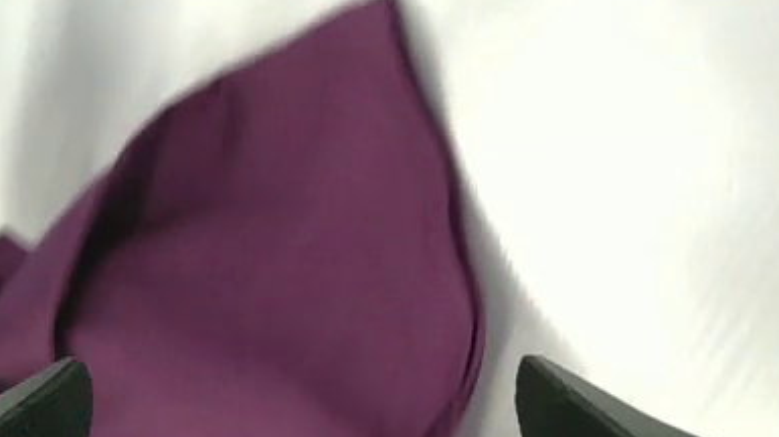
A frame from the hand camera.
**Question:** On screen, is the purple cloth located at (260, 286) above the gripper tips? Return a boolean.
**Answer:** True.

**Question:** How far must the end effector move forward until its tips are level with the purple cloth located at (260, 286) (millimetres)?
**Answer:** Roughly 106 millimetres ahead of the tips.

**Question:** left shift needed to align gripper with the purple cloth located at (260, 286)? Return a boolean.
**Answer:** true

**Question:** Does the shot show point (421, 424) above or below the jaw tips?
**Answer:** In the shot, point (421, 424) is below the jaw tips.

